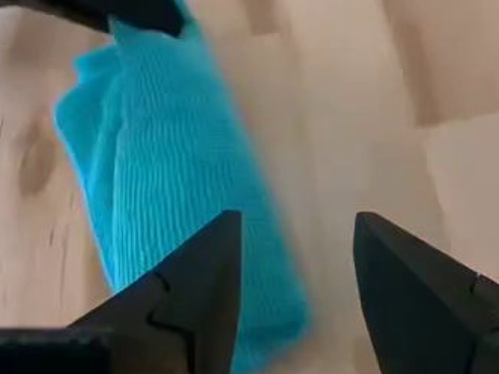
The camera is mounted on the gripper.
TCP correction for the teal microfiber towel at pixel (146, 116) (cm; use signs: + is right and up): (-4.9, 1.1)
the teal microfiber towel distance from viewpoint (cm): 16.1
